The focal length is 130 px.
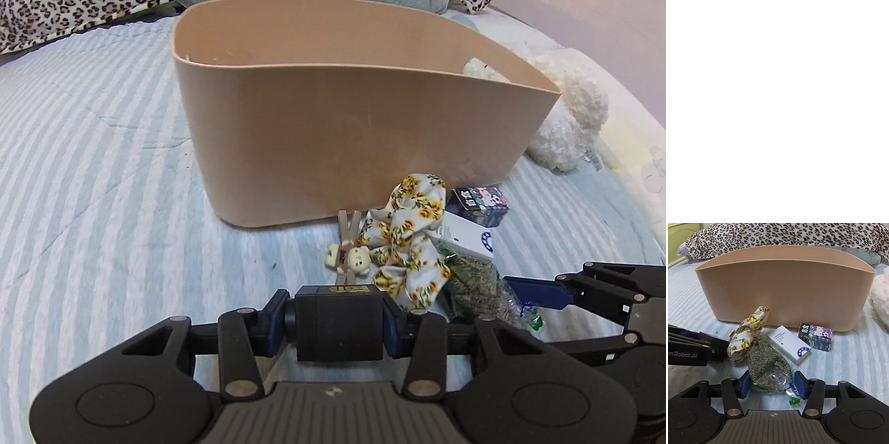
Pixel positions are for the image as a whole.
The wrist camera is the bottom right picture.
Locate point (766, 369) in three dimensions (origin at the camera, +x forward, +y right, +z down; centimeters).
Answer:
(12.0, -1.1, 3.4)

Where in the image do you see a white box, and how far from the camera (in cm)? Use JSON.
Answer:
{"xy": [790, 343], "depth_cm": 17.8}

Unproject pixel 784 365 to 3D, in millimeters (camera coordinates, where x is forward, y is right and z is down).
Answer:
(126, 6, 31)

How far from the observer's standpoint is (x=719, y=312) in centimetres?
21.6

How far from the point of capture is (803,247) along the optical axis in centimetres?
27.1

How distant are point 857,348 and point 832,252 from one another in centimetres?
23.2

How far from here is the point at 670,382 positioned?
14.5 centimetres

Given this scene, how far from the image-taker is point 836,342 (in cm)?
19.5

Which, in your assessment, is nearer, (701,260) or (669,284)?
(669,284)

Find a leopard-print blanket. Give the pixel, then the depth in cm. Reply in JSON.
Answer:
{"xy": [792, 233], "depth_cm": 52.8}

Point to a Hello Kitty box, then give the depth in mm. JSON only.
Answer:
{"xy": [816, 336], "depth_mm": 176}

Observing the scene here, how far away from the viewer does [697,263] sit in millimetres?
705

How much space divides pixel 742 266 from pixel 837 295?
0.12 metres

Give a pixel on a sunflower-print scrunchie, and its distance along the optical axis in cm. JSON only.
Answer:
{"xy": [748, 335], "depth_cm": 15.8}

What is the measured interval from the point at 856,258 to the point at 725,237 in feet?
2.51

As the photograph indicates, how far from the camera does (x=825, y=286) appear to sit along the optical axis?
0.481ft

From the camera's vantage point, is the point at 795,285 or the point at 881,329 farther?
the point at 881,329

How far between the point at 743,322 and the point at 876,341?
0.735ft

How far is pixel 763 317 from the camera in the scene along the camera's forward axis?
0.556 feet

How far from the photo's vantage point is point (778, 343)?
0.18 meters

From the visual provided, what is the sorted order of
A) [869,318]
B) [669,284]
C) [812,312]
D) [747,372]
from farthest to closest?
1. [669,284]
2. [869,318]
3. [812,312]
4. [747,372]

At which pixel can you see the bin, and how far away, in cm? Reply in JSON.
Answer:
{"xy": [785, 288], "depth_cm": 15.8}
